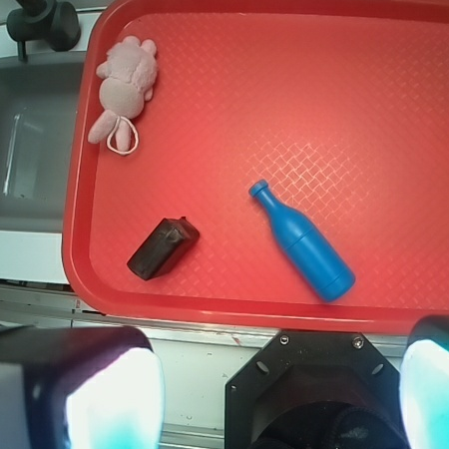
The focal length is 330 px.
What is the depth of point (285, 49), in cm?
31.0
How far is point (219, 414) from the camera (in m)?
0.28
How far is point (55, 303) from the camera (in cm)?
29.8
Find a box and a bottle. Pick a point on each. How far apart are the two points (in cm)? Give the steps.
Box: at (163, 247), depth ≈ 25.2 cm
Bottle: at (302, 241), depth ≈ 26.8 cm
Offset across the image ≈ 10.9 cm
Depth offset = 26.8 - 25.2 = 1.6 cm
Distance = √(offset across the image² + depth offset²) = √(10.9² + 1.6²) = 11.0 cm
